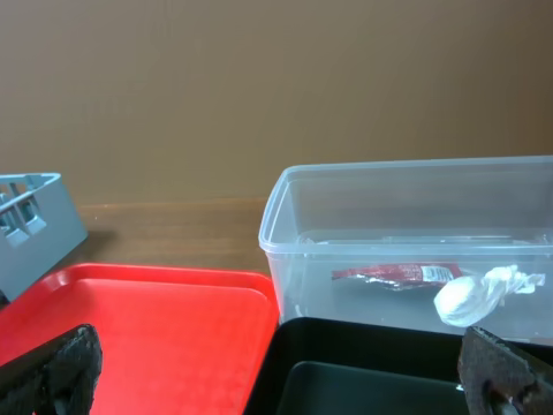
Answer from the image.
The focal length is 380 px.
farther target (the spot at <230, 24>, the spot at <427, 258>):
The spot at <230, 24>.
the spot at <500, 152> z distance from camera:
22.2 inches.
the spot at <5, 277> depth value:
17.0 inches.
the spot at <394, 47> depth estimate:
20.4 inches.
distance from camera to the spot at <2, 98>:
24.3 inches.
the spot at <285, 68> depth value:
21.5 inches.
3D dist the spot at <2, 98> to the spot at <500, 152>:
31.6 inches.
